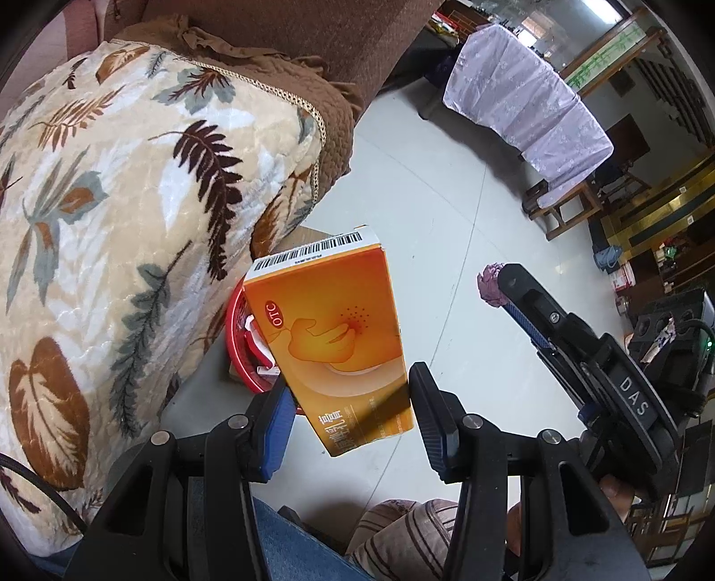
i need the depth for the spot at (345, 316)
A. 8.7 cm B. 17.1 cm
A
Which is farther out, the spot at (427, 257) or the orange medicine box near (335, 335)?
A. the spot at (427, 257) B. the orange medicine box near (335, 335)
A
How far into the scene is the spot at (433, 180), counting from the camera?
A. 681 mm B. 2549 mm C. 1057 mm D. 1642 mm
C
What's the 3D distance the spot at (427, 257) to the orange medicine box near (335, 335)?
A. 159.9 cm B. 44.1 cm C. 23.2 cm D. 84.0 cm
D
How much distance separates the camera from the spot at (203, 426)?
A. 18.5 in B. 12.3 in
A
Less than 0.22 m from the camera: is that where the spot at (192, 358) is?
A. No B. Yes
A
